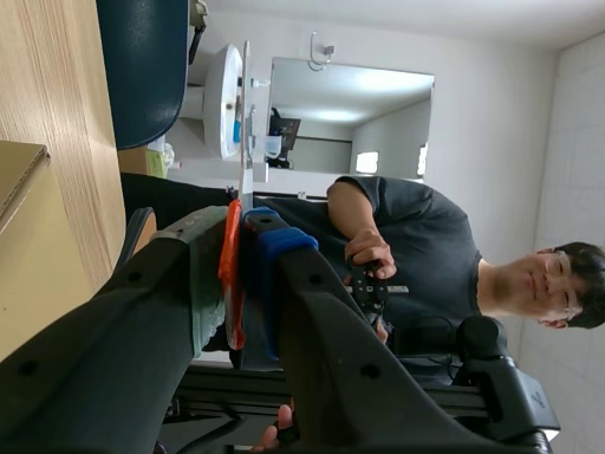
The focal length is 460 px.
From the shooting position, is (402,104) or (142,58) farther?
(402,104)

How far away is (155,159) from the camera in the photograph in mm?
2104

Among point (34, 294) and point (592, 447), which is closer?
point (34, 294)

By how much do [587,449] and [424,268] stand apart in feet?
6.087

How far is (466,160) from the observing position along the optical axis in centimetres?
276.1

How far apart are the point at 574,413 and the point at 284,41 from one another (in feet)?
8.193

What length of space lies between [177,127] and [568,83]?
87.35 inches

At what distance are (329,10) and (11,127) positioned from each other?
2.429 m

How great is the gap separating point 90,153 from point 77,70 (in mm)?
89

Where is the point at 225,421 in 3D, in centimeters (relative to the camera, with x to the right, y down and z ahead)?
(-14.8, 37.0, 88.4)

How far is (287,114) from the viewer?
9.829 ft

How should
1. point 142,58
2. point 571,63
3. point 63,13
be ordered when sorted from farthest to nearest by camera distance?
1. point 571,63
2. point 142,58
3. point 63,13

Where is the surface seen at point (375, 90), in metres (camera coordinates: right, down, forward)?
(0.439, -0.830, 2.804)

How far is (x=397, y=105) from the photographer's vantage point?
9.661ft

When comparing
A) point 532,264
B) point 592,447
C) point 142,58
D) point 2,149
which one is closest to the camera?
point 2,149

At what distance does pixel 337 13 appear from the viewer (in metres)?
2.496

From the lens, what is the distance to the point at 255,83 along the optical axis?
2589mm

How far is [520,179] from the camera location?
2.782 meters

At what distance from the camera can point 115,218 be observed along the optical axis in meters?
0.576

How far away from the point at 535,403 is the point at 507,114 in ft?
7.374

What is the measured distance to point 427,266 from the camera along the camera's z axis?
111.8 cm

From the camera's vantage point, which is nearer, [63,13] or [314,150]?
[63,13]

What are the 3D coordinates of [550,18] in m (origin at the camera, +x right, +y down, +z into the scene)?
(1.234, -1.042, 2.303)
